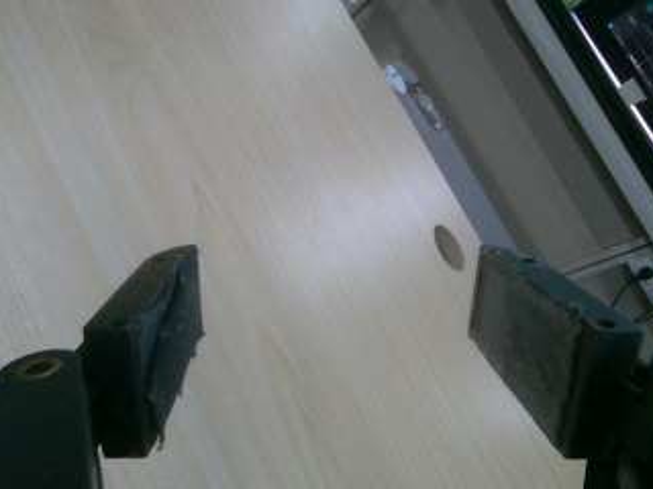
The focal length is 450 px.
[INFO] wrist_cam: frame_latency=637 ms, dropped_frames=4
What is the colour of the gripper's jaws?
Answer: Black or very dark grey
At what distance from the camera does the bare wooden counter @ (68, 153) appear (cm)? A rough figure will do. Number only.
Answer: 21
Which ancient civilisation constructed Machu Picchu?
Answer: The Inca civilisation
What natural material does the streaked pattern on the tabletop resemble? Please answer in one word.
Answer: Wood
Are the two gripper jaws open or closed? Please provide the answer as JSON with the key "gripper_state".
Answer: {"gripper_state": "open"}
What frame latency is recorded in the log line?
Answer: The recorded frame latency is 637 ms.
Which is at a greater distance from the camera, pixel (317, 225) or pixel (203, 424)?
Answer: pixel (317, 225)
